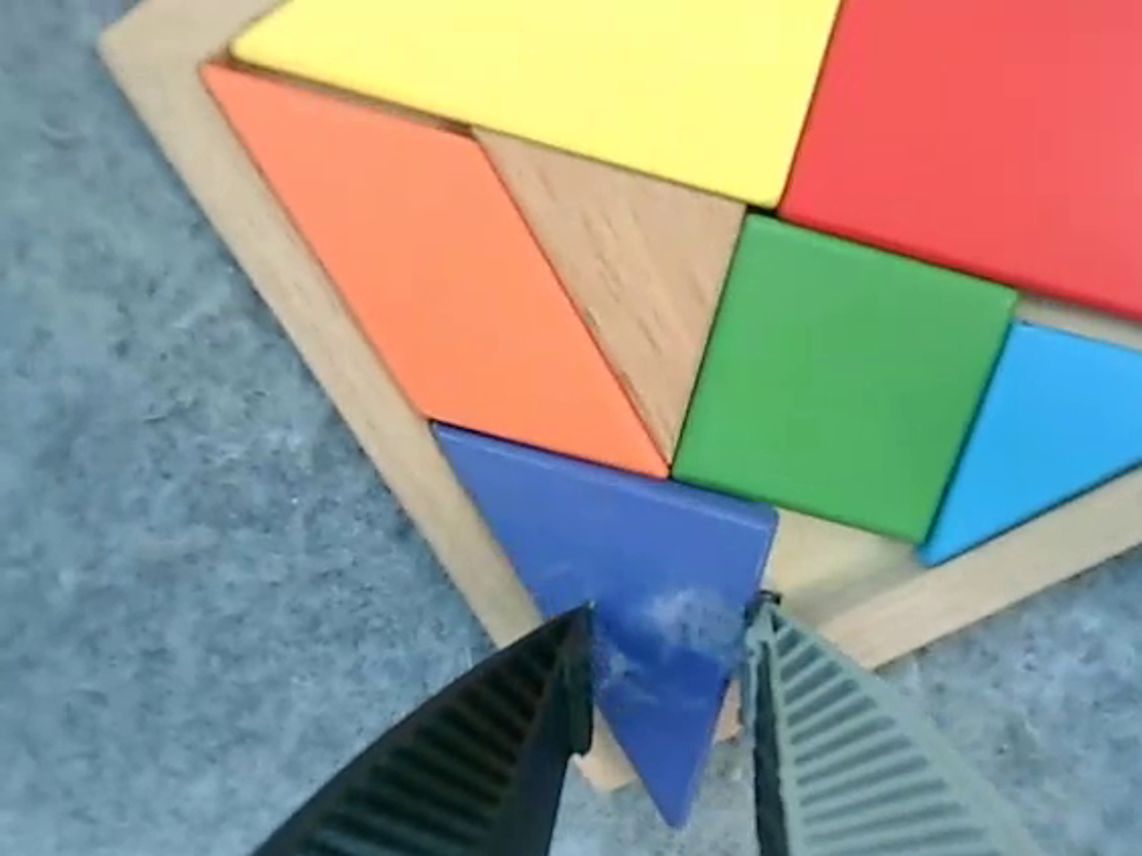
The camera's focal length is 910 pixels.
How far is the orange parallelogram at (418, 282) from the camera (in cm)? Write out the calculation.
True size ≈ 2.5 cm
Opposite edges: (359, 321), (520, 217)
Size in the image = √((520 − 359)² + (321 − 217)²) = 192 px
Distance = focal length × true size ÷ size in the image = 910 × 2.5 ÷ 192 = 11.8 cm
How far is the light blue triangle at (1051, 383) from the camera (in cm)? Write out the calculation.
True size ≈ 2.4 cm
Opposite edges: (1022, 324), (1100, 482)
Size in the image = √((1100 − 1022)² + (482 − 324)²) = 176 px
Distance = focal length × true size ÷ size in the image = 910 × 2.4 ÷ 176 = 12.4 cm
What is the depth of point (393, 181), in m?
0.113
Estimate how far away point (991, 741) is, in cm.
14.2
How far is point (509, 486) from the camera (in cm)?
12.5
